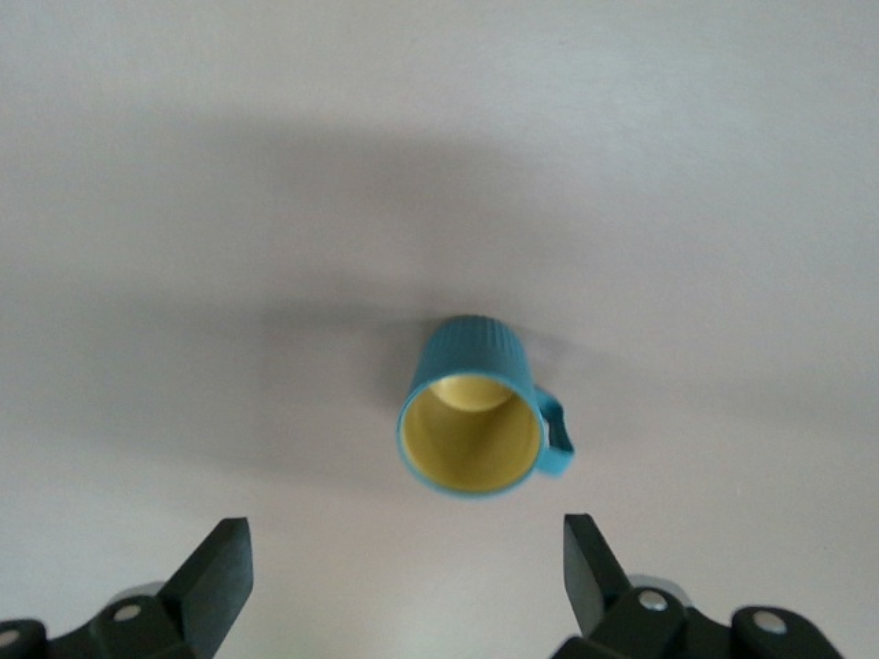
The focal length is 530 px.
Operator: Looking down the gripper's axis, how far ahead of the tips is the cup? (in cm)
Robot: I'd say 20.1 cm.
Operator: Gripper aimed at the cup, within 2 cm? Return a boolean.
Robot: False
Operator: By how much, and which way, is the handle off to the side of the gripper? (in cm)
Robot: Should be 8.2 cm to the right.
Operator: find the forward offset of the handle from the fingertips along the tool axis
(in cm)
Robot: I'd say 15.9 cm.
